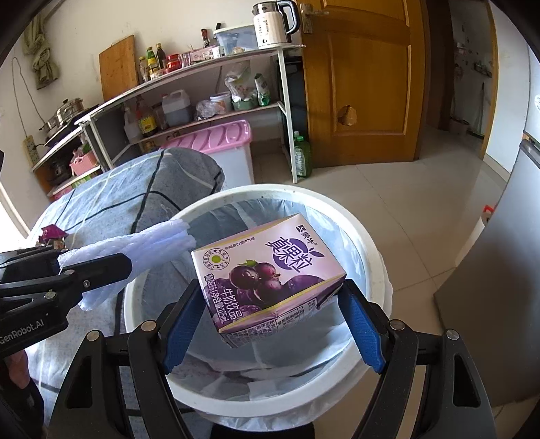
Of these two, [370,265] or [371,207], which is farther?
[371,207]

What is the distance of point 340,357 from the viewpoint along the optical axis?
10.7cm

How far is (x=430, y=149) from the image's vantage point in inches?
52.61

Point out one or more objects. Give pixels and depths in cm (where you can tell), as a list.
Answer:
- wooden door (361, 76): 84.1 cm
- cream wall (87, 28)

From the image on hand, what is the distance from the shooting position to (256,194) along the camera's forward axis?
10.10 inches

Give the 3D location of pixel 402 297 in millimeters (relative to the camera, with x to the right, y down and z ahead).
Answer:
(453, 260, 585)

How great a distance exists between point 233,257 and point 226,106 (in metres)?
1.180

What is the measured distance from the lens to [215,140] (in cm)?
94.2

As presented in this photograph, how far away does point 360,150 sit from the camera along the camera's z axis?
3.720ft

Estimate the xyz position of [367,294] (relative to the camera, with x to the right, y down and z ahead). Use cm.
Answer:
(7.2, 5.5, 13.8)

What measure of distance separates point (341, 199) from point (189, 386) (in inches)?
39.28

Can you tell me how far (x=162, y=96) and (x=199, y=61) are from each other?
295mm

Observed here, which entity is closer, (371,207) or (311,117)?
(371,207)

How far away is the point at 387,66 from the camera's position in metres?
0.782

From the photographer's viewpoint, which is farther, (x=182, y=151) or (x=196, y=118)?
(x=196, y=118)

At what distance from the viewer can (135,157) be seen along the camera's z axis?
1.172 metres

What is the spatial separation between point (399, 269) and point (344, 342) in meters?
0.691

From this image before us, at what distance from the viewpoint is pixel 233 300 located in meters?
0.089
